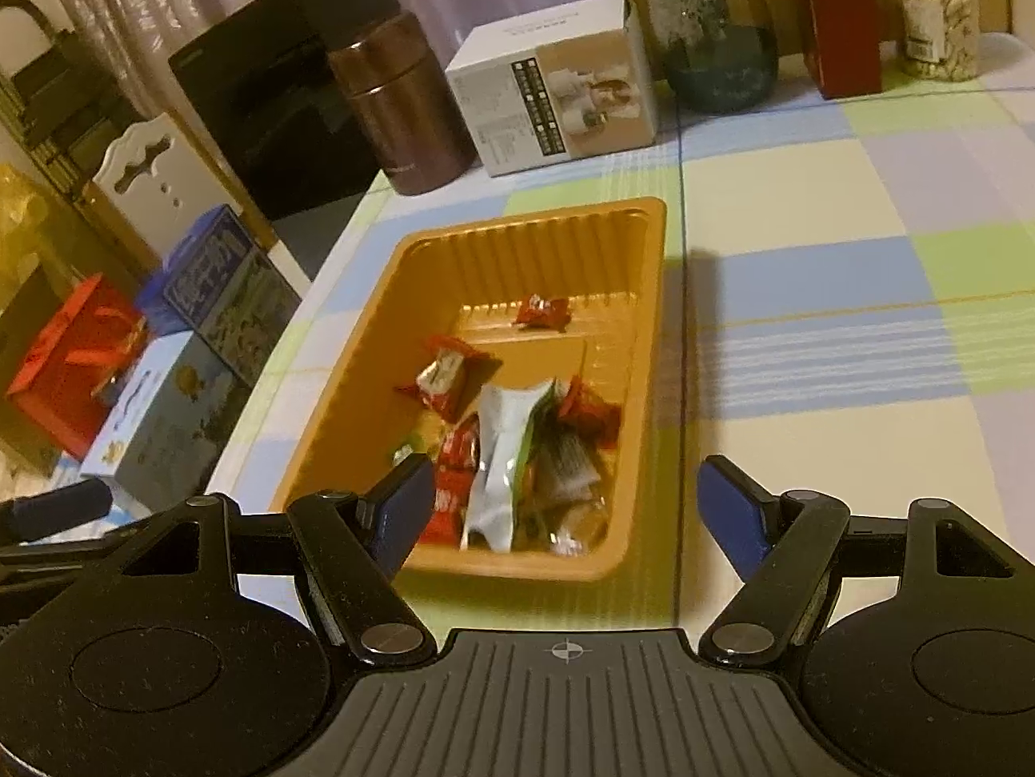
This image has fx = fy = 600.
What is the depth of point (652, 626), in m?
0.265
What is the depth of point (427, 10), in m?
1.428
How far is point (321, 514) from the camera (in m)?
0.084
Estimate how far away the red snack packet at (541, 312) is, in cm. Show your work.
Actual size ≈ 3.9 cm
Edges: (519, 309), (570, 316)
Apparent size = √((570 - 519)² + (316 - 309)²) = 51 px
Depth = focal length · actual size / apparent size = 600 · 3.9 / 51 = 45.9 cm
